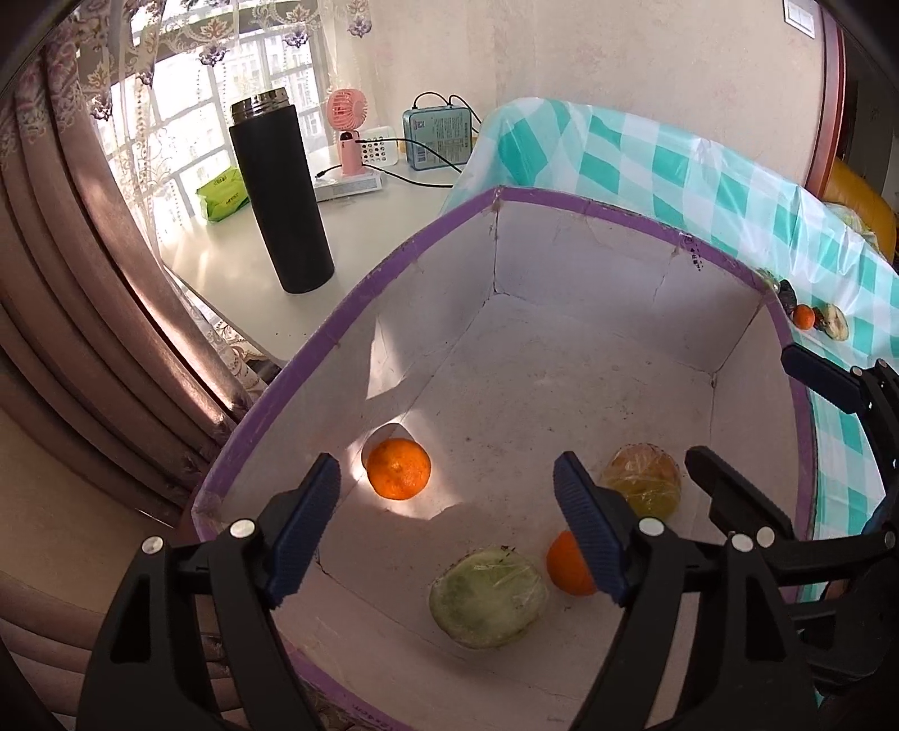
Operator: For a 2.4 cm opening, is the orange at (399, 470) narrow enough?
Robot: no
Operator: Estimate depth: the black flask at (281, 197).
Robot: 11 in
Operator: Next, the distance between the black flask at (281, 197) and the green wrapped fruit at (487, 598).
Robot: 14 in
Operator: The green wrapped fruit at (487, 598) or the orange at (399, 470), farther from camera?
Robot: the orange
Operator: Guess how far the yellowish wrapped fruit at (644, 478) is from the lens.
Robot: 7 in
